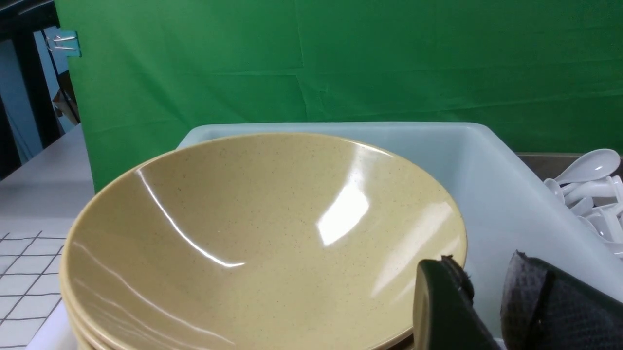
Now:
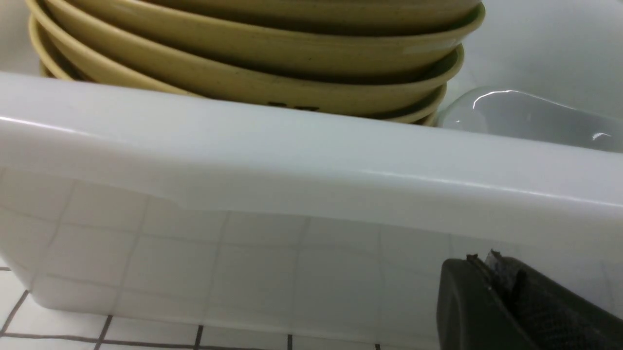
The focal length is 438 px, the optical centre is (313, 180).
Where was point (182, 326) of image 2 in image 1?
out of view
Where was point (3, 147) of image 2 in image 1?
out of view
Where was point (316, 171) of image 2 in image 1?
out of view
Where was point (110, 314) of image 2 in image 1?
out of view
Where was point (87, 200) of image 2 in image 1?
out of view
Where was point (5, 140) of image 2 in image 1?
out of view
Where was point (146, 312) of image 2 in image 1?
out of view
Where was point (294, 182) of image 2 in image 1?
out of view
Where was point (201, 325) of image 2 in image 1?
out of view
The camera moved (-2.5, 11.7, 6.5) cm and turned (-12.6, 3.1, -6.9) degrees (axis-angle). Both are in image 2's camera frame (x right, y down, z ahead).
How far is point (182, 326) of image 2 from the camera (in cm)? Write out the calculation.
In image 1: out of view, so can't triangulate
Depth by eye ~ 21.0 cm
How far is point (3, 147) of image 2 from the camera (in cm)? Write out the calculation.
In image 1: out of view, so can't triangulate
Depth by eye ~ 10.5 cm
